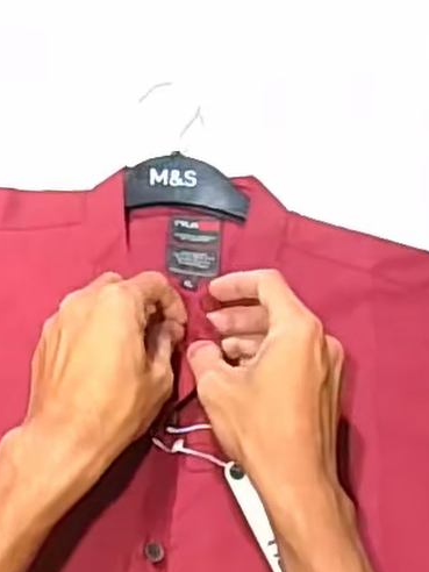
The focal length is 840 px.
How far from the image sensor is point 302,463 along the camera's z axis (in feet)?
1.42

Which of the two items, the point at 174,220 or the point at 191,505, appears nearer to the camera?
the point at 191,505

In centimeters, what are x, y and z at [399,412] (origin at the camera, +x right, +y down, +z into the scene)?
(11.2, 7.7, 51.8)

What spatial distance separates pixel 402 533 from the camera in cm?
48.5

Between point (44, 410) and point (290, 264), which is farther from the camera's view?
point (290, 264)

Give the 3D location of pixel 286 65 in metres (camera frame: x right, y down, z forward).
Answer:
(0.060, -0.185, 0.718)

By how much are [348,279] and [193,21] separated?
0.32 meters

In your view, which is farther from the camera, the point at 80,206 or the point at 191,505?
the point at 80,206

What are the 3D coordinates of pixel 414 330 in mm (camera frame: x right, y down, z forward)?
(127, 29, 547)

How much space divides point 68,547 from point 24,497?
0.258 ft

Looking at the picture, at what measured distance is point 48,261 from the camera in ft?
1.83

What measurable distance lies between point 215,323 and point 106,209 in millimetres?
119

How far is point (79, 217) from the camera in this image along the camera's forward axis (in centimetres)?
57.2

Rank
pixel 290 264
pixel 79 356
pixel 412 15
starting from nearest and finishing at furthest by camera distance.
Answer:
pixel 79 356
pixel 290 264
pixel 412 15

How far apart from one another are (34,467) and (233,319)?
17.2 centimetres

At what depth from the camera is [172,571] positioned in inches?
18.41

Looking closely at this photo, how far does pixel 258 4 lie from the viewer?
0.76 metres

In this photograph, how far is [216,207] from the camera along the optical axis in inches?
23.46

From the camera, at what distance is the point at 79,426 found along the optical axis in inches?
16.83

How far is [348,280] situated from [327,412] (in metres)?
0.14

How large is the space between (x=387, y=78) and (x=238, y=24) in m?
0.15

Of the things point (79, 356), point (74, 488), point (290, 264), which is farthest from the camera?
point (290, 264)

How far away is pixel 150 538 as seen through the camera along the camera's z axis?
470 mm
